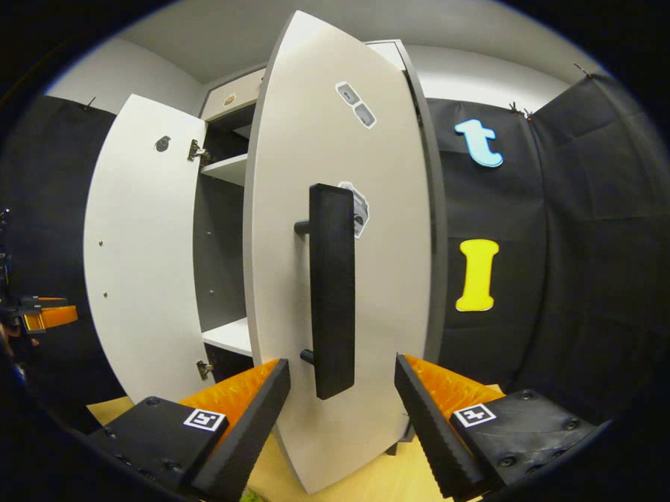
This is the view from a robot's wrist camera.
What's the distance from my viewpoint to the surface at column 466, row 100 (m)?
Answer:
0.888 metres
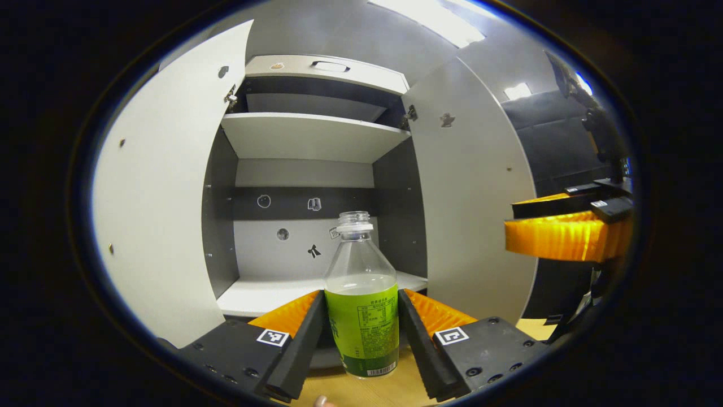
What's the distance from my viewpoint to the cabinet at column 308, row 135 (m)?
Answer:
0.437 metres
